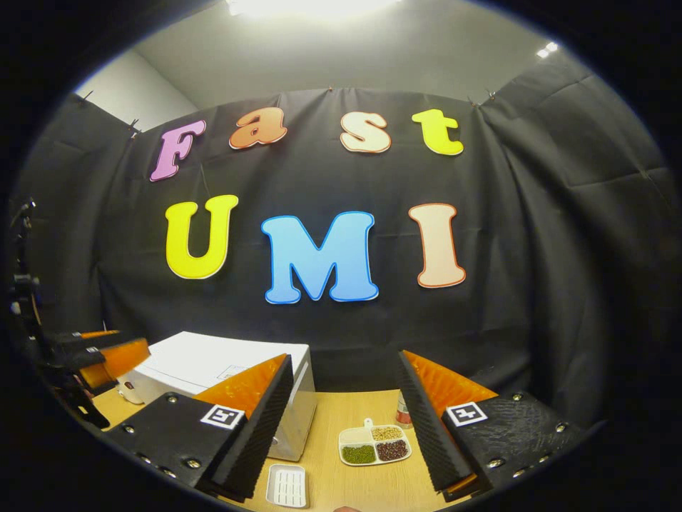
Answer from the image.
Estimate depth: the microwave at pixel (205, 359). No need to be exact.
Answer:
400 mm
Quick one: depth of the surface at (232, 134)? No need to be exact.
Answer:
705 mm
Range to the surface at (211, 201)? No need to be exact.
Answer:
677 mm
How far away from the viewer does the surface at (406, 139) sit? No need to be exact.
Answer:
725 mm
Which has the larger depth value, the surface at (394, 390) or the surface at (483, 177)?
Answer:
the surface at (483, 177)
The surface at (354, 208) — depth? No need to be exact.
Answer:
693 mm
